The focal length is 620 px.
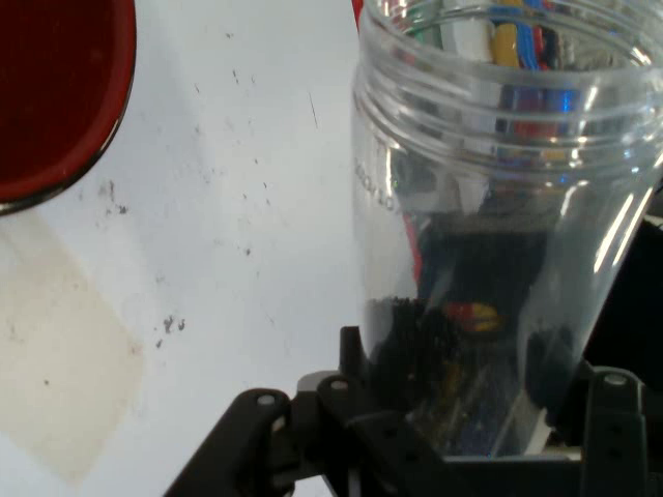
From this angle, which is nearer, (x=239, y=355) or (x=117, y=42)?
(x=117, y=42)

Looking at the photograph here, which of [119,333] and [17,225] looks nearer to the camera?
[17,225]

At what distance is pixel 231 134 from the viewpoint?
393mm

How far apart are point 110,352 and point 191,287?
68 mm

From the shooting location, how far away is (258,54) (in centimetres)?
44.0

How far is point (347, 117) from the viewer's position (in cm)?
59.5

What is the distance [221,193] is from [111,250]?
10.2 cm

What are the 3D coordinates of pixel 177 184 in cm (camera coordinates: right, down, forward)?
(-8.2, -3.4, 33.5)

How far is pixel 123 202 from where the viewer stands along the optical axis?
0.967ft

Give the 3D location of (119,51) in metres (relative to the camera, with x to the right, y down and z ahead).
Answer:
(-0.073, -0.068, 0.217)

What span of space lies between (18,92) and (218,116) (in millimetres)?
177

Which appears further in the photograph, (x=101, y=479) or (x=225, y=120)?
(x=225, y=120)

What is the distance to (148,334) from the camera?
301 millimetres

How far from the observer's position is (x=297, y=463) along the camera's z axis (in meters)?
0.129

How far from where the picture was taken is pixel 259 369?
394 mm

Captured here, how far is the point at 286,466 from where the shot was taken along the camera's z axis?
0.419 ft

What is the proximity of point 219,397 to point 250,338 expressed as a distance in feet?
0.157

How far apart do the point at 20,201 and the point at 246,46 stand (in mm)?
287

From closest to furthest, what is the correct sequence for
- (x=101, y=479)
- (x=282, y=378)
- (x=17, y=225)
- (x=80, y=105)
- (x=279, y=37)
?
(x=80, y=105) < (x=17, y=225) < (x=101, y=479) < (x=282, y=378) < (x=279, y=37)

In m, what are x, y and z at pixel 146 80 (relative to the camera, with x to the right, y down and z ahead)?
(-0.094, -0.086, 0.322)

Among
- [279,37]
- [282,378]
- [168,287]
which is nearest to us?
[168,287]

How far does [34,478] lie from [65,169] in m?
0.123

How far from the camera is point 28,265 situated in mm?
241
